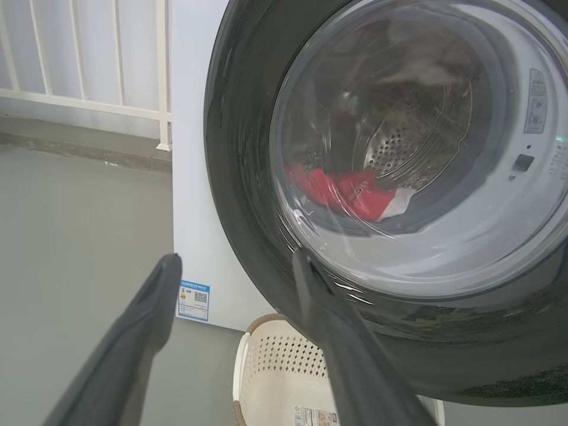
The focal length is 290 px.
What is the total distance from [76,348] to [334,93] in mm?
599

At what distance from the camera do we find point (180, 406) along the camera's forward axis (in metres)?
0.45

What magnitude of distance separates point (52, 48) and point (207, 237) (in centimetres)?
102.0

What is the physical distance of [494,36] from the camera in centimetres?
33.0

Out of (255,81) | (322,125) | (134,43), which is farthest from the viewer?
(134,43)

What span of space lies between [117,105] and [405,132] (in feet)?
3.34

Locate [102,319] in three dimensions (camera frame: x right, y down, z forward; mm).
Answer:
(-353, 211, 530)

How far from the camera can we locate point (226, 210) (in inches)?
15.90

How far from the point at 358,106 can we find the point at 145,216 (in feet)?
2.20

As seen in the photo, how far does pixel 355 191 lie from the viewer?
467 mm

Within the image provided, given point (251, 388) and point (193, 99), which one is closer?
point (193, 99)

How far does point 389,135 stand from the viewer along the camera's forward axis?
0.43 metres

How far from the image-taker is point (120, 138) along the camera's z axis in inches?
43.10

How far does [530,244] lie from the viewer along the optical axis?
1.414 feet

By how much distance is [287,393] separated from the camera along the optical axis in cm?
50.8

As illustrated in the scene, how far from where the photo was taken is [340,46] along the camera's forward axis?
0.35 meters

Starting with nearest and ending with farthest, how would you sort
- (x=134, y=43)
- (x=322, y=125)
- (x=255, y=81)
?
(x=255, y=81)
(x=322, y=125)
(x=134, y=43)

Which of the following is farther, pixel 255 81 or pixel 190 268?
pixel 190 268

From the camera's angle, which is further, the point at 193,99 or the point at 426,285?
the point at 426,285

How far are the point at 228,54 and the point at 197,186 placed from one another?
0.19 meters

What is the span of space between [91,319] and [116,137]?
828 mm

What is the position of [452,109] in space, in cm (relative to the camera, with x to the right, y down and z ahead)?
(21.4, -13.3, 39.4)

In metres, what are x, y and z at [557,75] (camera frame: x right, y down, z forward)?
(0.306, -0.154, 0.343)
